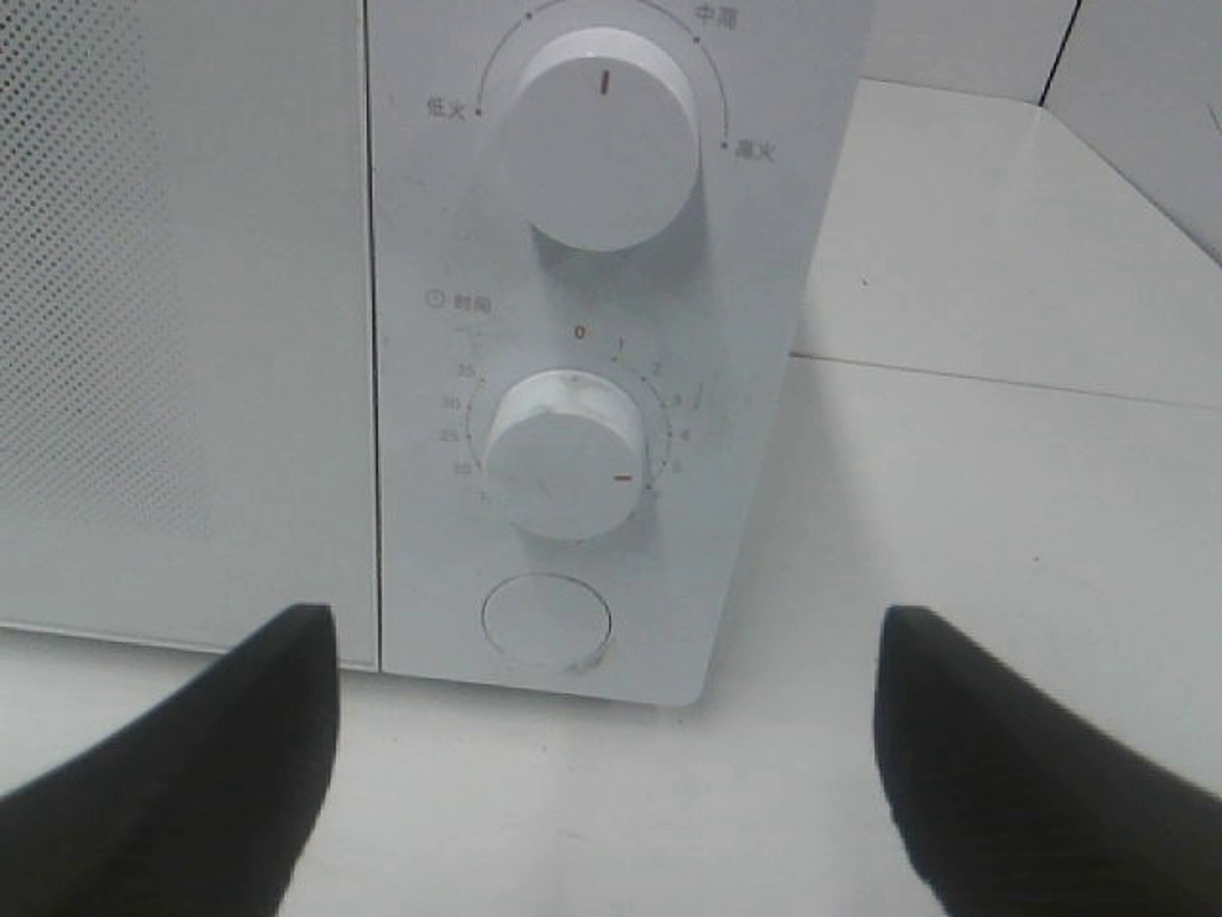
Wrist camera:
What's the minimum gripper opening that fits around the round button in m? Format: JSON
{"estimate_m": 0.035}

